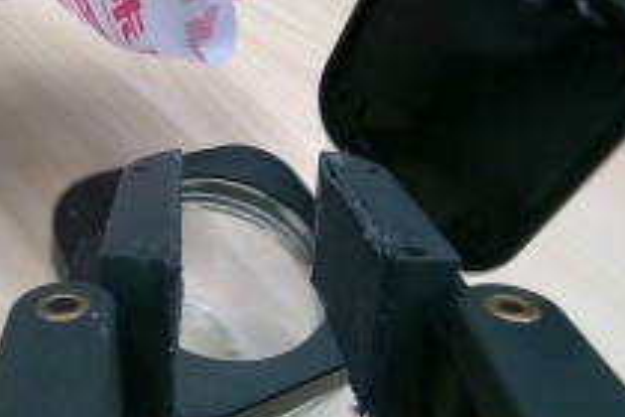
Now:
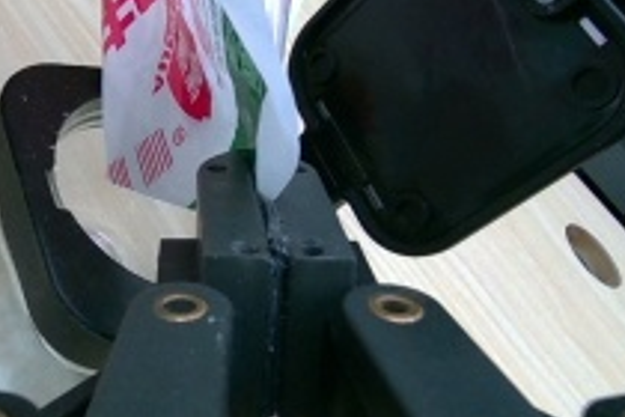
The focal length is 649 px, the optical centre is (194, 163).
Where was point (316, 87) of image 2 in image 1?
[351, 124]
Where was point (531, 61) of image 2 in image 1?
[538, 57]
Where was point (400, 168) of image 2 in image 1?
[446, 188]
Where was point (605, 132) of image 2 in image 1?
out of view
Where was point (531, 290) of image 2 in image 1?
out of view
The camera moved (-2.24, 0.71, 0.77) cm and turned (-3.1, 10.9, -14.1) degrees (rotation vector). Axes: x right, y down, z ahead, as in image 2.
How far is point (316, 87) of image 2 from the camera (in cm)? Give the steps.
In image 1: (351, 124)
Lens distortion: small
With the camera's turn undone = (351, 124) rotated by (3.1, -10.9, 14.1) degrees = (235, 114)
Parallax in x = 235 - 316 = -81 px
Pixels from centre = 235 - 194 = 41 px
Depth = (focal length * move right - pixels from centre * move ahead) / parallax = (649 * (-2.24) - 41 * 0.77) / (-81) = (-1453.76 - 31.57) / (-81) = -1485.33 / (-81) = 18.3 cm
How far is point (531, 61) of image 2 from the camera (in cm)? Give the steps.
In image 1: (538, 57)
Lens distortion: small
With the camera's turn undone = (538, 57) rotated by (3.1, -10.9, 14.1) degrees = (413, 97)
Parallax in x = 413 - 531 = -118 px
Pixels from centre = 413 - 194 = 219 px
Depth = (focal length * move right - pixels from centre * move ahead) / parallax = (649 * (-2.24) - 219 * 0.77) / (-118) = (-1453.76 - 168.63) / (-118) = -1622.39 / (-118) = 13.7 cm
